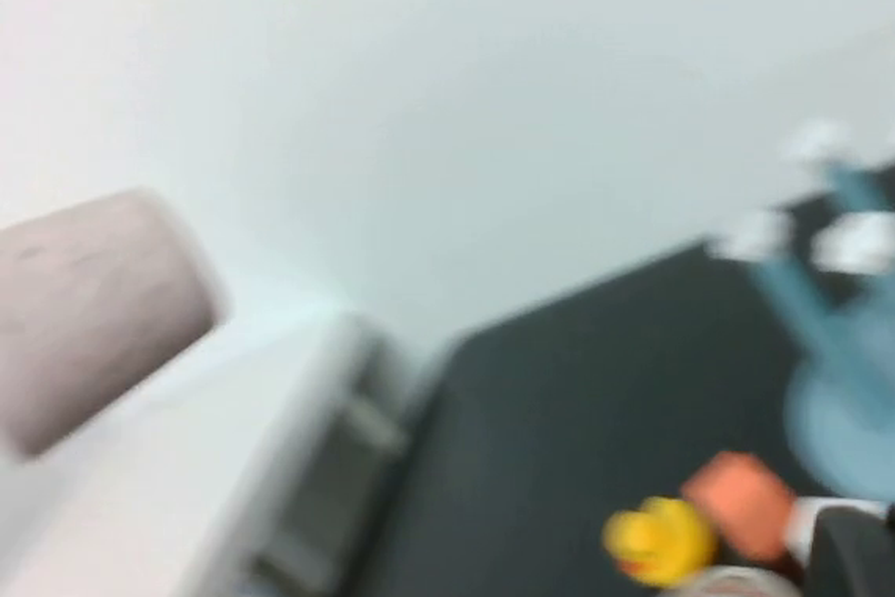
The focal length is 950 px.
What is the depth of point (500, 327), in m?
0.799
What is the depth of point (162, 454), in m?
1.114
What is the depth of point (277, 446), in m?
0.854
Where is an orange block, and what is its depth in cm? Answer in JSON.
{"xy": [745, 500], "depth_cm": 42.8}
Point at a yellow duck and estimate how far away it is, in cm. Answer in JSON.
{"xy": [661, 542], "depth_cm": 46.2}
